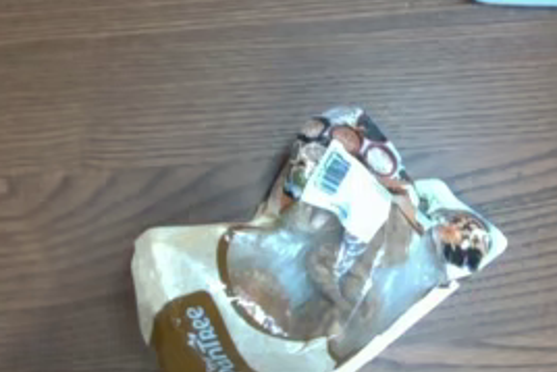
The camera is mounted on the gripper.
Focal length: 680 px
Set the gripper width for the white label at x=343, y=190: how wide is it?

Approximately 2.9 centimeters

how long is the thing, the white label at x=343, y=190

Approximately 4.8 centimeters

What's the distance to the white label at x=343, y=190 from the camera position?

Approximately 37.7 centimeters

